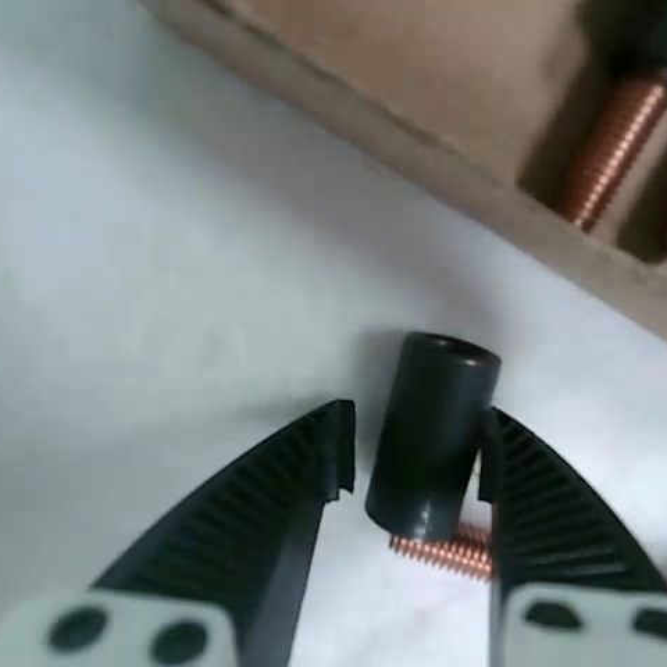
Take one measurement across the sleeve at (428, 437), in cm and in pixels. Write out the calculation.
Real span: about 1.8 cm
Opposite edges: (383, 426), (478, 450)
Span in the image = sqrt((478 - 383)^2 + (450 - 426)^2) = 98 px
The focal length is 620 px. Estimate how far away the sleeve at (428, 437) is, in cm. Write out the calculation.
Distance = focal length * real span / span in the image = 620 * 1.8 / 98 = 11.4 cm
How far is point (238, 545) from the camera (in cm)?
9.2
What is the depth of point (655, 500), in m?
0.122
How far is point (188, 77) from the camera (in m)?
0.107
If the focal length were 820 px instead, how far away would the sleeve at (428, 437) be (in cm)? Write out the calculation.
Distance = focal length * real span / span in the image = 820 * 1.8 / 98 = 15.1 cm
